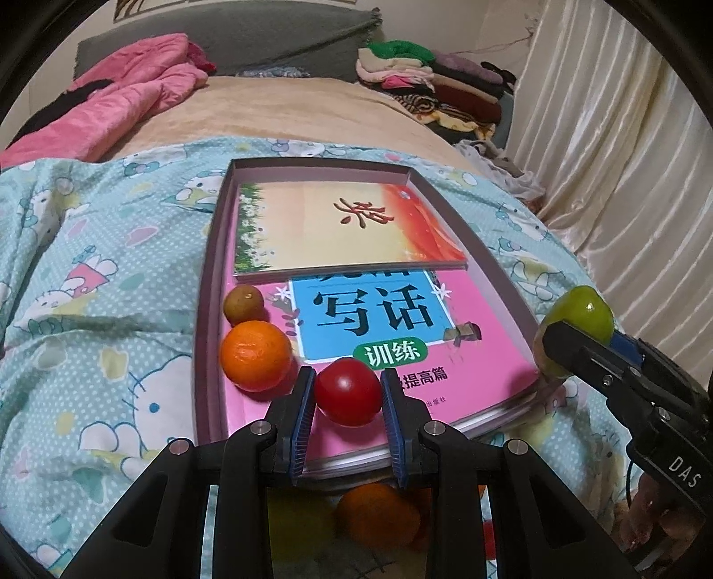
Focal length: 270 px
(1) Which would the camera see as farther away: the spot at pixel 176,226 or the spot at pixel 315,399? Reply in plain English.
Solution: The farther one is the spot at pixel 176,226.
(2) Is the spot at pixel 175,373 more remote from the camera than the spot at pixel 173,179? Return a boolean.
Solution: false
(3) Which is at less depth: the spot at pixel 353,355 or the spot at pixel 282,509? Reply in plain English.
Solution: The spot at pixel 282,509, by the look of it.
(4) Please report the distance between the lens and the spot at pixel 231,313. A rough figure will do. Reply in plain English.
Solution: Roughly 15 centimeters.
